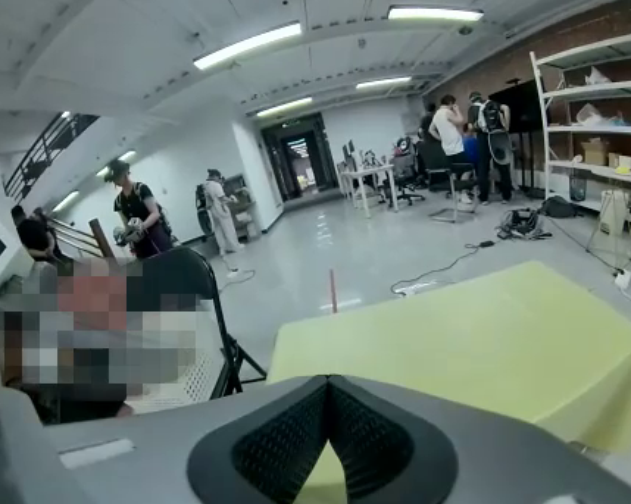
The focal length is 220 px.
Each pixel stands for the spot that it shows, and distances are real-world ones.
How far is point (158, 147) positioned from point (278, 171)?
8.872ft

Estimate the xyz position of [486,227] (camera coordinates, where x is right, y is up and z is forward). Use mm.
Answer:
(1785, 288, 1969)

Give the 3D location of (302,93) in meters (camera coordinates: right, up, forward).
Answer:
(-0.320, 3.402, 4.246)

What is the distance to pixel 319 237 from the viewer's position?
3142 mm

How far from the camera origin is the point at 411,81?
175.28 inches

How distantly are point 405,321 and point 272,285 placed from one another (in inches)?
64.89

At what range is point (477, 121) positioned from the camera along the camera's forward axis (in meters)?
2.35

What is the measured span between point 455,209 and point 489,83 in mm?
3059

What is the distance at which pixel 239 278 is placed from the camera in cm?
253.8

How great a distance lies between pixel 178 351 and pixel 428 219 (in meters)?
2.88

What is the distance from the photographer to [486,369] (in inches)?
14.37

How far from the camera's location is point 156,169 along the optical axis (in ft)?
13.11

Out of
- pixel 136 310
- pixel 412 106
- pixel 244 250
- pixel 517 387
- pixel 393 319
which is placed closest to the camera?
pixel 517 387

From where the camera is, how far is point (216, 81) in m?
3.01

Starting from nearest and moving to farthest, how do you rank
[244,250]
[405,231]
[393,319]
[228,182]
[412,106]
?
[393,319] < [405,231] < [244,250] < [228,182] < [412,106]

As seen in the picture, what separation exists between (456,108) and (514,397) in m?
3.70

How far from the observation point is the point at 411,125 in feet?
16.04

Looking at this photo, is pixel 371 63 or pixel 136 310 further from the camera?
pixel 371 63

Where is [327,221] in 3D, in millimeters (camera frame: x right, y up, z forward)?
(204, 544, 3893)

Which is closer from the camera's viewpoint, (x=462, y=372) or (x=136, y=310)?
(x=462, y=372)

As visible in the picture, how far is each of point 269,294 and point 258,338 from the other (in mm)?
574

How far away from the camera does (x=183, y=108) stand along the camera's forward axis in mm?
3414
